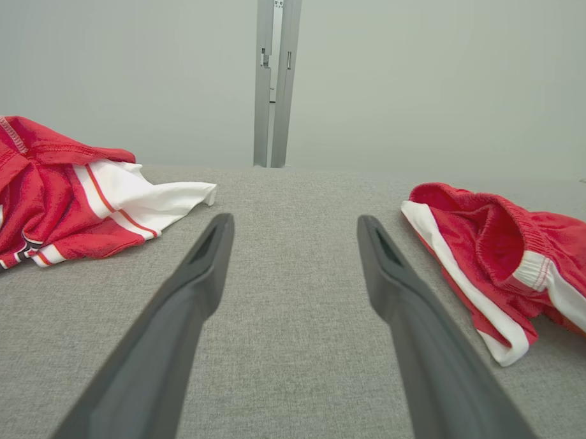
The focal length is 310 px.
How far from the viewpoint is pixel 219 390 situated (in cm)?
19.0

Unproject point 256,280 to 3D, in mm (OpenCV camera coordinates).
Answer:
(-31, 50, 260)

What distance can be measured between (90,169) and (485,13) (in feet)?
2.666

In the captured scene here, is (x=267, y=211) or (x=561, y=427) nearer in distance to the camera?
(x=561, y=427)

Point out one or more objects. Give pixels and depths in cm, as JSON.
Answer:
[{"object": "jersey", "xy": [4, 199], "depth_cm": 24.7}, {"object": "garment", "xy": [541, 269], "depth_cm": 21.0}]

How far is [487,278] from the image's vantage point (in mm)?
254

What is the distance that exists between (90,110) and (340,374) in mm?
709

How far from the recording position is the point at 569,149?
0.881 metres

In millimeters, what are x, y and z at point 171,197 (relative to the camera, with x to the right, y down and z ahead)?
(-122, -22, 307)

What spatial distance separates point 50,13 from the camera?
1.715ft

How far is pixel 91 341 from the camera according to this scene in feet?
0.669

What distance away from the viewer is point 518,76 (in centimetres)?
73.8

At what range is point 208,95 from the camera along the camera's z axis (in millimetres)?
656

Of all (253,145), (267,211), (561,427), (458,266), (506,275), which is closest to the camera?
(561,427)

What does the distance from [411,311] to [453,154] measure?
885 millimetres

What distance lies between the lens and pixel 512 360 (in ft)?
0.706

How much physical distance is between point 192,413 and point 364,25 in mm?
715

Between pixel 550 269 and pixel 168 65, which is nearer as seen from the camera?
pixel 550 269
